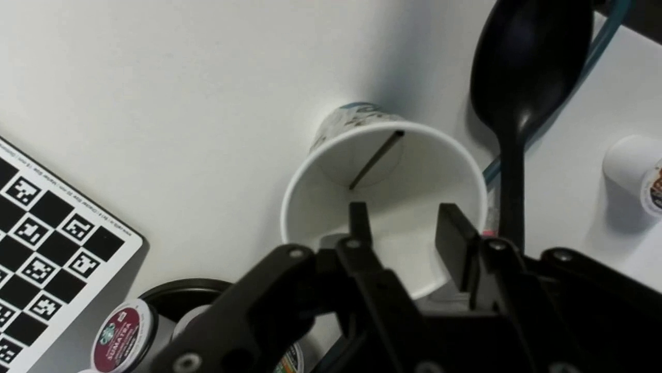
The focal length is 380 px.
Does the camera see the black spoon seen at (x=527, y=62) from a shorter distance than the surface at (x=175, y=345)?
Answer: no
Can you see whether the surface at (x=296, y=214) or the surface at (x=304, y=333) is farther from the camera?
Answer: The surface at (x=296, y=214), by depth.
How far does the camera sit from the surface at (x=131, y=258)? Use mm. Roughly is fine.
Answer: Close to 293 mm.
How far does the camera sit from the surface at (x=627, y=88)? Use mm. Roughly is fine.
Answer: The surface at (x=627, y=88) sits about 259 mm away.
